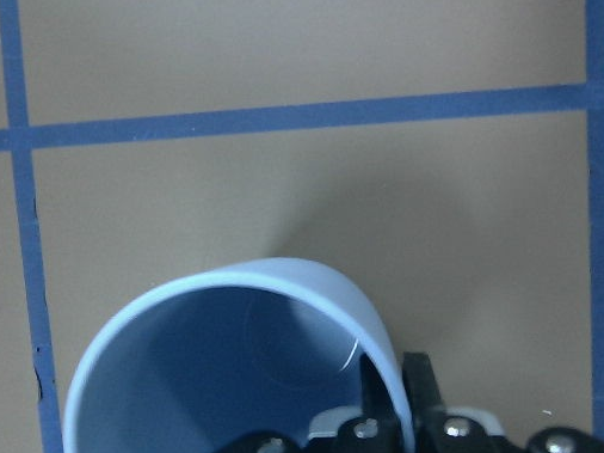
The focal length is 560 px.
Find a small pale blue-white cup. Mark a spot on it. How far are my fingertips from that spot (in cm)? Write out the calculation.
Where the fingertips would meet: pixel (397, 389), depth ≈ 15.9 cm
Small pale blue-white cup: pixel (229, 352), depth ≈ 21.7 cm
Ahead = object depth − fingertip depth = 21.7 − 15.9 = 5.8 cm
Right of the fingertips ≈ -6.1 cm
Down from the fingertips ≈ -0.1 cm
Straight-line distance = √(ahead² + right² + down²) = √(5.8² + (-6.1)² + (-0.1)²) = 8.4 cm
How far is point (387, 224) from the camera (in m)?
0.22
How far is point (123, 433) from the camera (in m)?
0.16
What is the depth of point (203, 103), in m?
0.23
